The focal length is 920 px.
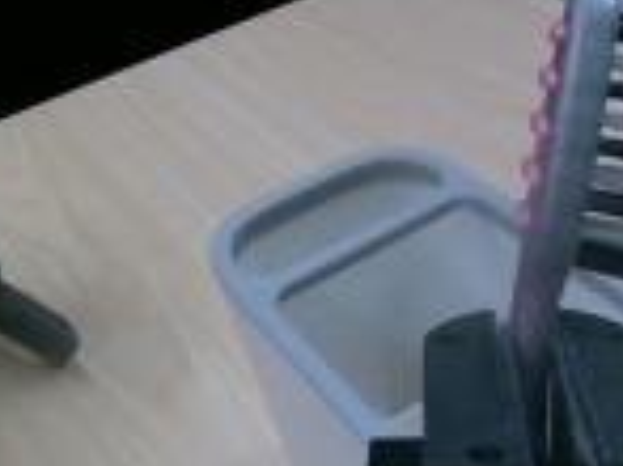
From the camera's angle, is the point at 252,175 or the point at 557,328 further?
the point at 252,175

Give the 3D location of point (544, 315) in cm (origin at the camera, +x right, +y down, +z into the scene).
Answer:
(2.5, 0.9, 9.5)

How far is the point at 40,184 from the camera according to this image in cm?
54.6

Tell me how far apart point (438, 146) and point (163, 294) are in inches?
6.54

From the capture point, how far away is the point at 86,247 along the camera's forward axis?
0.485m

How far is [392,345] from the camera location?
30.4 centimetres

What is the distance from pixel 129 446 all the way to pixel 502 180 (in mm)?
223

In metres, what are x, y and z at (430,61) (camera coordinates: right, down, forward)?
(0.075, -0.105, 0.577)

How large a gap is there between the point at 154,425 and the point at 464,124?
0.243m

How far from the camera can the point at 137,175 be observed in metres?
0.531

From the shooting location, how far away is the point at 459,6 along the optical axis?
0.630 m

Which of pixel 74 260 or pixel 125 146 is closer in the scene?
pixel 74 260

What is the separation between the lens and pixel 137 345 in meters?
0.416

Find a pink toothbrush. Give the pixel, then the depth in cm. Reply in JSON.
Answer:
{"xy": [561, 163], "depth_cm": 8.9}

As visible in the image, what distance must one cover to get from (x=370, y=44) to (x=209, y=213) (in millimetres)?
188

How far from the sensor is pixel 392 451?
90 millimetres

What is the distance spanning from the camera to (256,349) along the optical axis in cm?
25.9

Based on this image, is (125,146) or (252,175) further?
(125,146)
